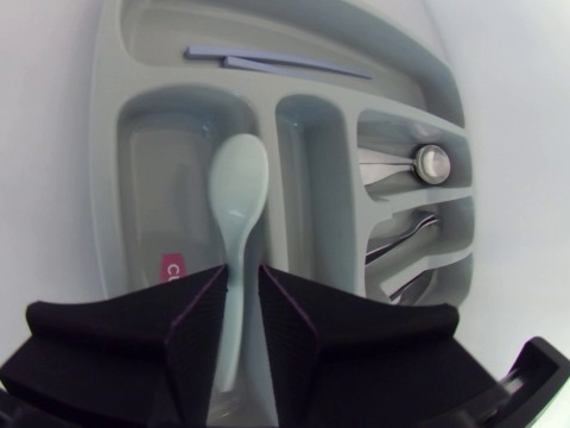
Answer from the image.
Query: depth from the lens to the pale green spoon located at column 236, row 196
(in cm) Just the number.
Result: 9.8
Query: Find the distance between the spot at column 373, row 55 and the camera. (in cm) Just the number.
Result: 22.0
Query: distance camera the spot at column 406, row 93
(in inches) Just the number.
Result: 10.6
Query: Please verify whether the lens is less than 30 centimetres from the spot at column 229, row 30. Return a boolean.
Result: true
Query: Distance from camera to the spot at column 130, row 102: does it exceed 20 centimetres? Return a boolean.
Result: false
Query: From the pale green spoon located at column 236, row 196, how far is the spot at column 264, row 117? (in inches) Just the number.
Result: 1.4
